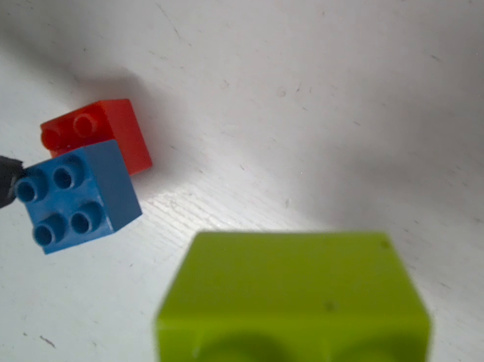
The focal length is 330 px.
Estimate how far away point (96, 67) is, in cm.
14.8
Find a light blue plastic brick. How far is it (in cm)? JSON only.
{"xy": [75, 192], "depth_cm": 12.2}
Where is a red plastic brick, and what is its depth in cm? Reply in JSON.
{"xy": [104, 121], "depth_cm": 13.3}
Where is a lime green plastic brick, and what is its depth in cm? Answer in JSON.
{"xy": [248, 336], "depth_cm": 5.1}
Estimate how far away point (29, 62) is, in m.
0.15
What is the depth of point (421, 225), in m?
0.14
